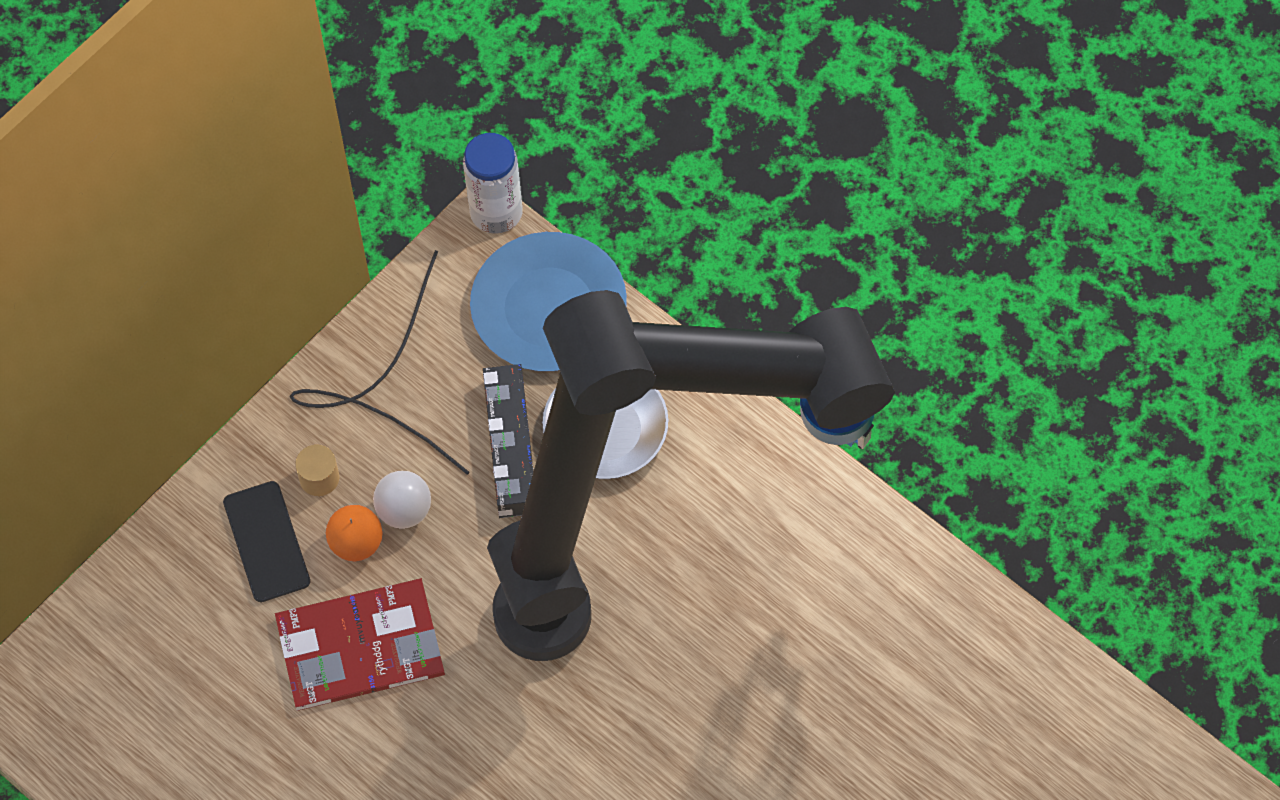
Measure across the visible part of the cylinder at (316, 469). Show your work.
Actual size: about 6.2 cm
Edges: (311, 445), (323, 495)
Apparent size = sqrt((323 - 311)^2 + (495 - 445)^2) = 51 px
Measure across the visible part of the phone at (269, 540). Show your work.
Actual size: about 6.8 cm
Edges: (239, 550), (294, 532)
Apparent size = sqrt((294 - 239)^2 + (550 - 532)^2) = 58 px
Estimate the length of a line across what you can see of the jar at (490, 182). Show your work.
Actual size: about 6.4 cm
Edges: (466, 185), (519, 180)
Apparent size = sqrt((519 - 466)^2 + (185 - 180)^2) = 53 px
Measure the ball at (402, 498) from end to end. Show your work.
Actual size: about 6.7 cm
Edges: (402, 471), (402, 528)
Apparent size = 528 - 471 = 57 px
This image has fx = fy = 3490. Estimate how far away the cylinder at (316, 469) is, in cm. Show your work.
Distance from the camera = focal length * actual size / apparent size = 3490 * 6.2 / 51 = 424.3 cm
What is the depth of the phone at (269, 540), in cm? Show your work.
Distance from the camera = focal length * actual size / apparent size = 3490 * 6.8 / 58 = 409.2 cm
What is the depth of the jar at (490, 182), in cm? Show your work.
Distance from the camera = focal length * actual size / apparent size = 3490 * 6.4 / 53 = 421.4 cm
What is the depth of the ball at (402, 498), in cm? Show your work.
Distance from the camera = focal length * actual size / apparent size = 3490 * 6.7 / 57 = 410.2 cm
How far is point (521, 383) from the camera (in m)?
4.183
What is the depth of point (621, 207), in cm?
509.5
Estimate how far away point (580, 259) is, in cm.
428.4
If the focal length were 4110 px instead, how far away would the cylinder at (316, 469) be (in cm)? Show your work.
Distance from the camera = focal length * actual size / apparent size = 4110 * 6.2 / 51 = 499.6 cm
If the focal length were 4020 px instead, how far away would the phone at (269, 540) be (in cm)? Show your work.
Distance from the camera = focal length * actual size / apparent size = 4020 * 6.8 / 58 = 471.3 cm
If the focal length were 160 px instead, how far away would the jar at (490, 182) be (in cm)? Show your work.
Distance from the camera = focal length * actual size / apparent size = 160 * 6.4 / 53 = 19.3 cm
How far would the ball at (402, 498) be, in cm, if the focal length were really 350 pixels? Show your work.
Distance from the camera = focal length * actual size / apparent size = 350 * 6.7 / 57 = 41.1 cm
